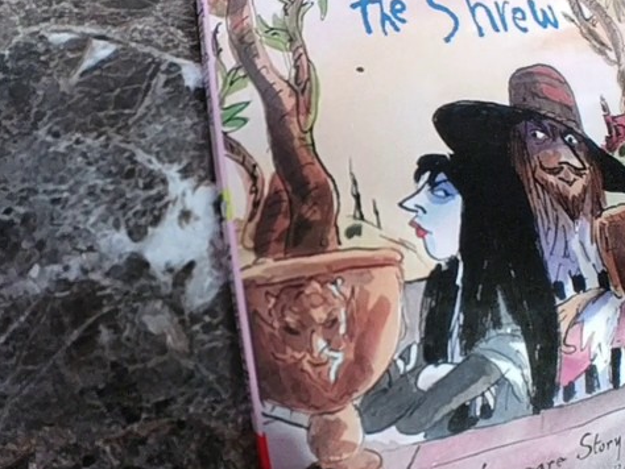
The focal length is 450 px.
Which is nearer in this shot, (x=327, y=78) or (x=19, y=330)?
(x=19, y=330)

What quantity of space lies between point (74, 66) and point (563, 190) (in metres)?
0.12

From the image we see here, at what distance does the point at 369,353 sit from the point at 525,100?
0.08 m

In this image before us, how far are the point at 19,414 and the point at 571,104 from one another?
0.16 m

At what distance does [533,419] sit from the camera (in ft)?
0.34

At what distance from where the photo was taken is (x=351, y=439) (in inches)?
3.74

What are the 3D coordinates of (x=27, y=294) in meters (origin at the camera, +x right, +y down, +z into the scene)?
(-0.052, 0.011, 0.071)

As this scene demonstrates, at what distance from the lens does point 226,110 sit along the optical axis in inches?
3.65

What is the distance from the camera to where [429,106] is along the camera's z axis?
0.10m

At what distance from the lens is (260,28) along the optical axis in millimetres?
94

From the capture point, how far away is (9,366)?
0.07 metres

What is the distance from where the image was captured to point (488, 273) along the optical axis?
0.342 feet

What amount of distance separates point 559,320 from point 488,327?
0.02 meters

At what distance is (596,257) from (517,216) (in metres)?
0.03

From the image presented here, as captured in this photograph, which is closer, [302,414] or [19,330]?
[19,330]

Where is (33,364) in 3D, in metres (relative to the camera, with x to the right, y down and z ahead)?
(-0.052, 0.024, 0.070)

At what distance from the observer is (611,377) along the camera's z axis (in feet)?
0.36

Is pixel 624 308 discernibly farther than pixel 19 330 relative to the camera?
Yes

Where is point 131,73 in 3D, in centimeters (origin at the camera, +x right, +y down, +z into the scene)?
(-3.7, -3.4, 8.5)

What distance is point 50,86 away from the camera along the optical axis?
0.07 metres

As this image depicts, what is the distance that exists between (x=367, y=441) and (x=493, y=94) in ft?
0.30
